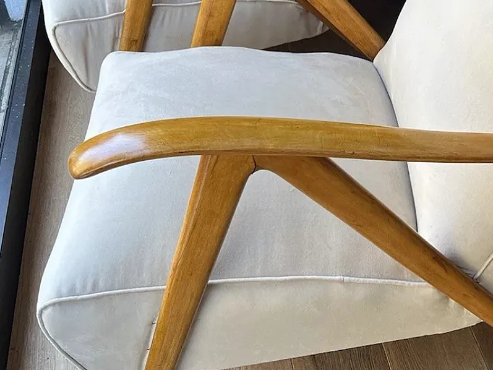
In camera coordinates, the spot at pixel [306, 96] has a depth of 1.68m.
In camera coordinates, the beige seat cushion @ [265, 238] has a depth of 1.49m.
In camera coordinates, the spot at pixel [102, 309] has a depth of 1.44m.
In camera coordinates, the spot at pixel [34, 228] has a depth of 2.02m.
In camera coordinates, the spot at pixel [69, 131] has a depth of 2.24m.
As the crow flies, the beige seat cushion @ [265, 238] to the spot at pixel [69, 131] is 0.87m.
